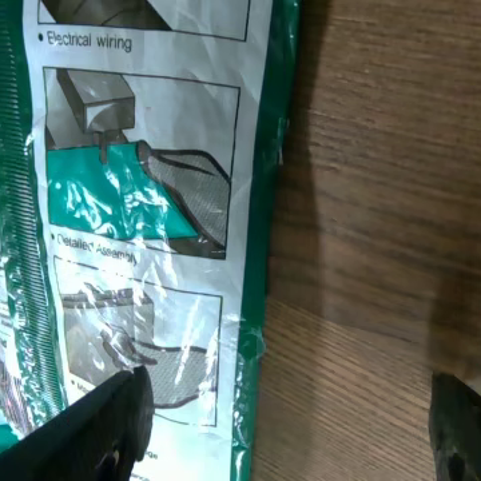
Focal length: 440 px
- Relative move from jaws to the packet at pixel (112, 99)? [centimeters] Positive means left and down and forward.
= 3.8, -5.9, 3.1
